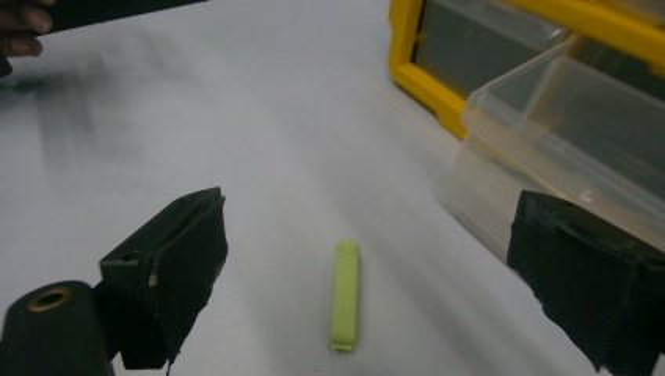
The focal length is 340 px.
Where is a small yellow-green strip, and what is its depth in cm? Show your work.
Position in the image: (345, 301)
Endpoints: (343, 350), (347, 239)
Size in the image = √((347 - 343)² + (350 - 239)²) = 111 px
Physical size ≈ 6.7 cm
Distance from the camera = focal length · physical size / size in the image = 340 · 6.7 / 111 = 20.5 cm
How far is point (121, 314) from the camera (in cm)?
6.1
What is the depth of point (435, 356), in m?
0.182
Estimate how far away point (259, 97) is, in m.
0.319
